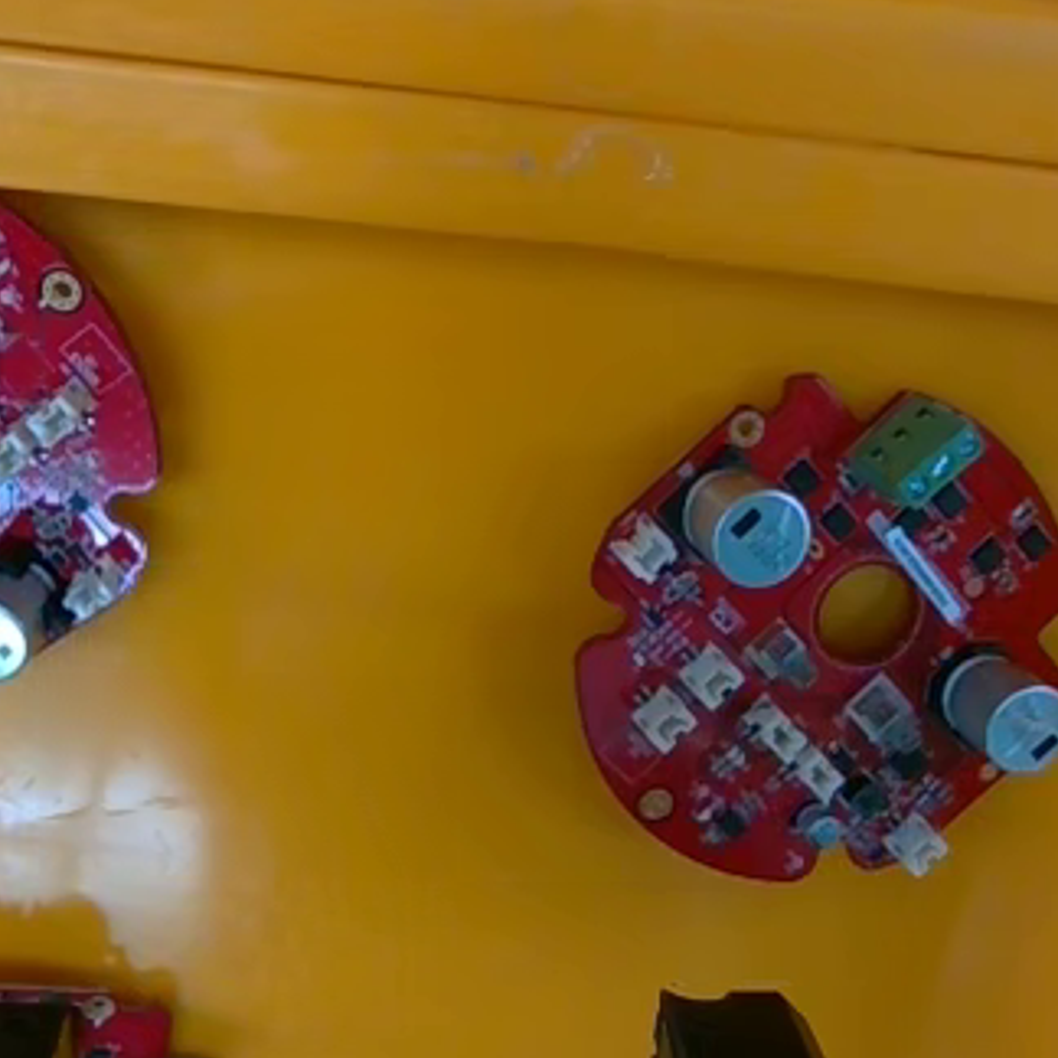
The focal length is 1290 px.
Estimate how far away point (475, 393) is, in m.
0.217
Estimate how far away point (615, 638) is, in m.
0.219
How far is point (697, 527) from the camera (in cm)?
20.4
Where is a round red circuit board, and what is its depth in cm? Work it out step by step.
Location: (749, 706)
Edges: (659, 841), (976, 429)
Span in pixels = sqrt((976 - 659)^2 + (841 - 429)^2) = 520 px
Actual span ≈ 9.0 cm
Distance = focal length * actual span / span in pixels = 1290 * 9.0 / 520 = 22.3 cm
